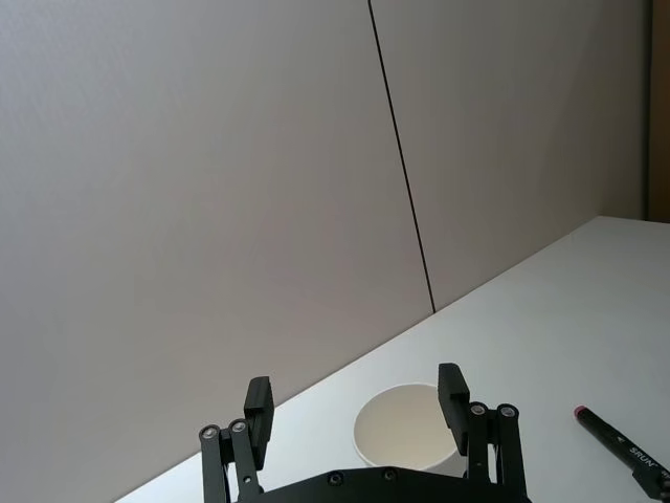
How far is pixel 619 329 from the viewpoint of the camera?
54.4 cm

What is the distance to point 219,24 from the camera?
0.457 metres

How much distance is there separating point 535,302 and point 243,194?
477 millimetres

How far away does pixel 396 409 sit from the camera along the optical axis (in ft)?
1.137

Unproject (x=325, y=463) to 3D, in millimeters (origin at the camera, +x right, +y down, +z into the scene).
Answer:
(-10, 241, 470)

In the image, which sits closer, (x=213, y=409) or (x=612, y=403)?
(x=612, y=403)

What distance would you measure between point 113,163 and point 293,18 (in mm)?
272

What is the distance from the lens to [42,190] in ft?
1.359

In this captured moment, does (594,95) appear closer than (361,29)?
No

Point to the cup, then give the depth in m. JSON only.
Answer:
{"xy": [403, 428], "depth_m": 0.345}

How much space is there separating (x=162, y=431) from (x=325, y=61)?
52.5 centimetres

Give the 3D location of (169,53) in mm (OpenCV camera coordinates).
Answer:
(-178, -215, 440)

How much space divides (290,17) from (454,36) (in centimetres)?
26.8

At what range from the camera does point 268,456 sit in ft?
1.652

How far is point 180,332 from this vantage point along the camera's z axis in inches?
20.40

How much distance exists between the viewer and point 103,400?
1.611 ft

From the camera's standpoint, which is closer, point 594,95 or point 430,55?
point 430,55

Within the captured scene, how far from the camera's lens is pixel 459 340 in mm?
609
